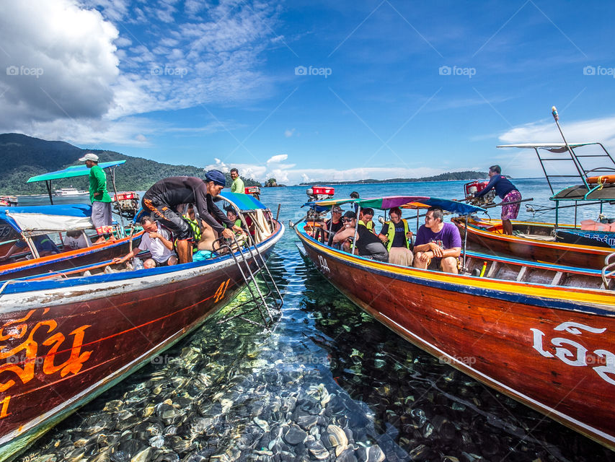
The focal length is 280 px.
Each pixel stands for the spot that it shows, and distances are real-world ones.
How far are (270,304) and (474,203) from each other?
7689 mm

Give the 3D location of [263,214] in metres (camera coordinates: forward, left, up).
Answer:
(11.12, 1.79, 0.67)

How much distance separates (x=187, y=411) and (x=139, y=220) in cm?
467

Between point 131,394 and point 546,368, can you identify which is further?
point 131,394

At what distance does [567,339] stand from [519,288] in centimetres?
60

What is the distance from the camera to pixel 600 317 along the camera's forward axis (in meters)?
2.64

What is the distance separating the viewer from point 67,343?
9.88 feet

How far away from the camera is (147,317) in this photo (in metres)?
3.97

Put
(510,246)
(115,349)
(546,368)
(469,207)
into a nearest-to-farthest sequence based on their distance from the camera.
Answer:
(546,368), (115,349), (469,207), (510,246)

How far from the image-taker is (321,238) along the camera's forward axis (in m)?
10.4

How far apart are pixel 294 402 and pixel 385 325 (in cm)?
262

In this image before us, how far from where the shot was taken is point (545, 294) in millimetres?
2897

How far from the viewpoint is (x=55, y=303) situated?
9.36 feet

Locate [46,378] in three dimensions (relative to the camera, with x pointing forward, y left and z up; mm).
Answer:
(2900, 2808, -1588)

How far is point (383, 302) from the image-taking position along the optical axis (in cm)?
510

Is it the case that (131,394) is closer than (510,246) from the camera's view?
Yes

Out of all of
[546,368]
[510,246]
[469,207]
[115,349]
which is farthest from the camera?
[510,246]

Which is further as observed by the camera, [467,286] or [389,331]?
[389,331]

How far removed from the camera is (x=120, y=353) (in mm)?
3713

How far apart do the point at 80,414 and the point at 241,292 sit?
4.62 meters

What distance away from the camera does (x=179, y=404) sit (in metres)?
3.67

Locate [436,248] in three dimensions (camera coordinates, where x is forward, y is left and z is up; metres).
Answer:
(5.01, -2.28, -0.32)

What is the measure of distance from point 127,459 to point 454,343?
13.7ft
